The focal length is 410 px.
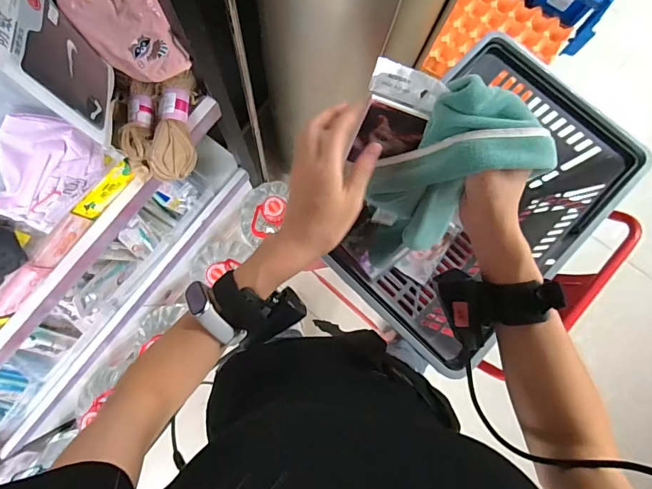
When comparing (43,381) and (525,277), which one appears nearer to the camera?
(525,277)

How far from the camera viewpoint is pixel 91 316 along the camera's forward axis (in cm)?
90.2

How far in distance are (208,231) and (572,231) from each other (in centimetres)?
83.6

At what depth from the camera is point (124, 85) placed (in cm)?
62.7

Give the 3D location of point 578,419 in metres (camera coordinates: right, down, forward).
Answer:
(0.195, 0.135, 0.348)

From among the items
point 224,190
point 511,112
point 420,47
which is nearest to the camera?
point 511,112

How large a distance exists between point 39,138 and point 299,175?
1.015ft

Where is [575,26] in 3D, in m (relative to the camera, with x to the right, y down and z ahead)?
(0.631, -0.558, 1.079)

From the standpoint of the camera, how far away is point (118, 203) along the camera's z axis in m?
0.62

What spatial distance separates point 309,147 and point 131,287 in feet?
2.50

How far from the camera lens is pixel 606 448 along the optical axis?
1.124 feet

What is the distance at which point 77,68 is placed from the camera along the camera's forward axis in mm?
434

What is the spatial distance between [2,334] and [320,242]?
22.02 inches

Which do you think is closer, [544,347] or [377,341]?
[544,347]

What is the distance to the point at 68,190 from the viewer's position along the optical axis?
0.50 m

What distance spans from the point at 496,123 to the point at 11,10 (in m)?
0.45

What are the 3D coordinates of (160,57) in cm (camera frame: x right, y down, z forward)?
(-23.0, -26.0, 54.1)

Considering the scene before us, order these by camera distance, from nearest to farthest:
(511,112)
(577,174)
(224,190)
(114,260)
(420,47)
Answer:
(511,112)
(577,174)
(420,47)
(114,260)
(224,190)

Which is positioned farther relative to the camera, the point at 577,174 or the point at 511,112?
the point at 577,174

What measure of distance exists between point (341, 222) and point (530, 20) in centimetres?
100.4

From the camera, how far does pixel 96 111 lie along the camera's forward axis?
18.26 inches

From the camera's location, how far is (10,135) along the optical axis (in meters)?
0.41

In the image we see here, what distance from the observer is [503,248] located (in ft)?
1.18
